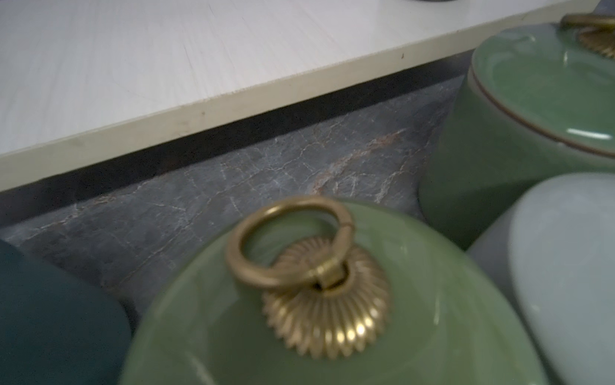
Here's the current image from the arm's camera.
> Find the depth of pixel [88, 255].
6.0 inches
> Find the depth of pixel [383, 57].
5.8 inches
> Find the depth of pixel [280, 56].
5.7 inches
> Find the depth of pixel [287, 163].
7.3 inches
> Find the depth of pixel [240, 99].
5.1 inches
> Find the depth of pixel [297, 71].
5.3 inches
